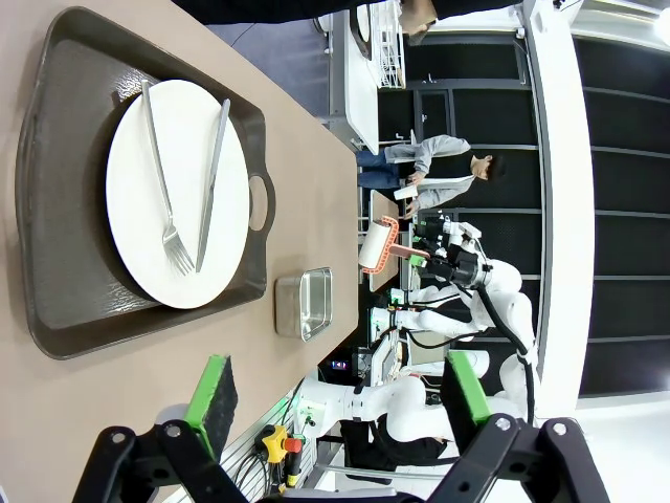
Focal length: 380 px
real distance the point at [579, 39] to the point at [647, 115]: 1.32 m.
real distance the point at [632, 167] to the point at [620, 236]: 0.89 m.
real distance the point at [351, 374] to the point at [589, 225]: 3.38 m.
